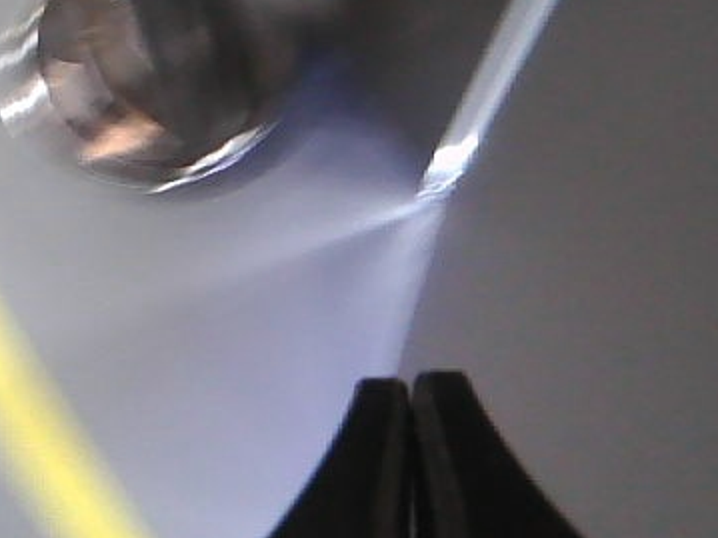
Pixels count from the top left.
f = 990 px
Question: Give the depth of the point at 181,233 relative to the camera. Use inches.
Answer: 45.4 inches.

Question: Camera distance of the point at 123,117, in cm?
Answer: 112.9 centimeters.

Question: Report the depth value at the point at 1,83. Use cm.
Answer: 118.2 centimeters.

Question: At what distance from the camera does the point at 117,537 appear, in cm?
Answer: 108.6 centimeters.

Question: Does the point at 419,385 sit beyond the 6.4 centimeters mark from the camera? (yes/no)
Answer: Yes.

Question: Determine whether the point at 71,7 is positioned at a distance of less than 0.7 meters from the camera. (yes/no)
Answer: No.

